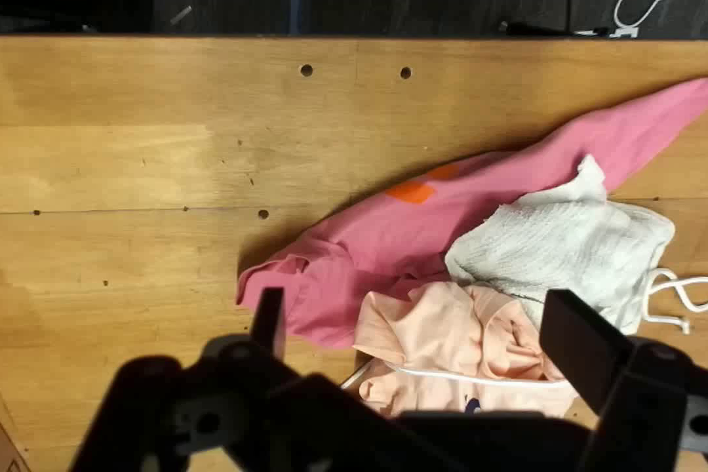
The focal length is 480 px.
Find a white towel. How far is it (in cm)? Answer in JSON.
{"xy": [566, 240], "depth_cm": 41.7}
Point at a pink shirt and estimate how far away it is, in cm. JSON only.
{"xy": [370, 250], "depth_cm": 46.3}
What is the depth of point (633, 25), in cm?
117.3
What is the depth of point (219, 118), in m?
0.397
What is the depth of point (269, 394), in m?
0.093
